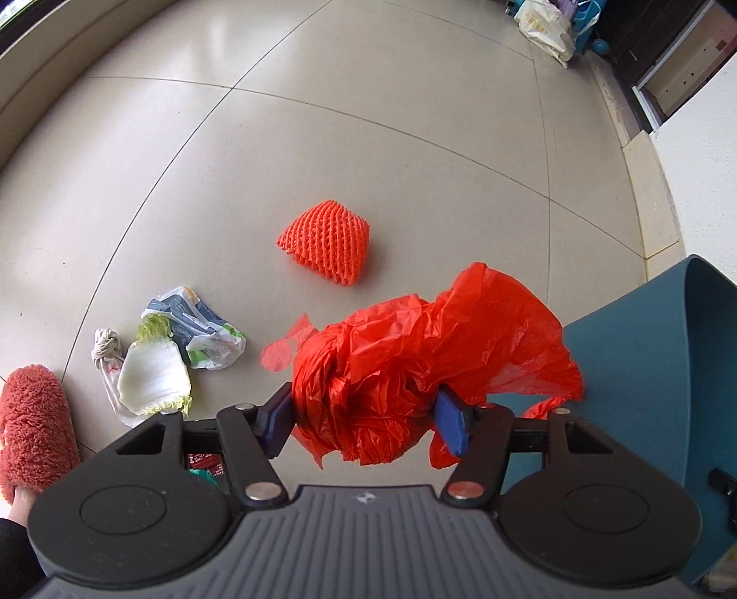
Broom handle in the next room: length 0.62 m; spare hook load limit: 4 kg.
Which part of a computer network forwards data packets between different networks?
A router

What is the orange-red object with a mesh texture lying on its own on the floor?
It is a piece of foam netting, like the kind used to protect fruit.

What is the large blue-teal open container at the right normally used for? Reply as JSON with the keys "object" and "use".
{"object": "bin", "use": "holding trash"}

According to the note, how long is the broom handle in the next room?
0.62 m

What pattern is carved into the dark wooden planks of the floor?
The floor is not dark wooden planks; it is made of pale, smooth tiles with thin dark joint lines.

Say the depth of pixel 181,261.
Roughly 37.8 centimetres.

